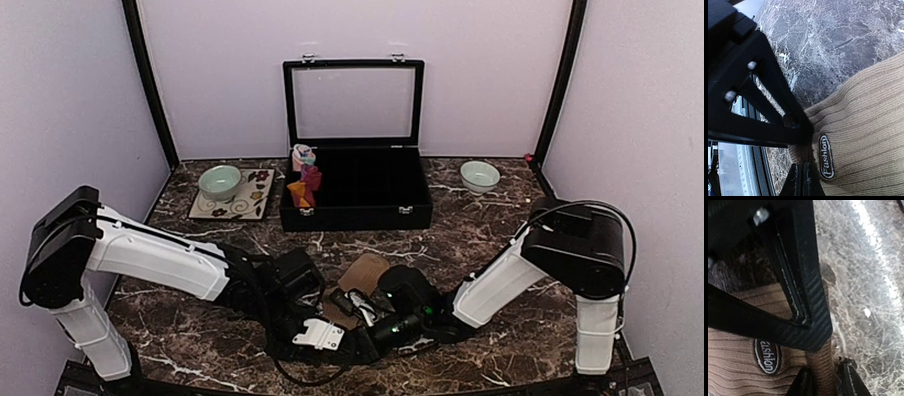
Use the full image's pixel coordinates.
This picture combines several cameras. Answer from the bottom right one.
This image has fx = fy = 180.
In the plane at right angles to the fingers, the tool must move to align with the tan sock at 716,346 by 7.2 centimetres left and 0.6 centimetres up.
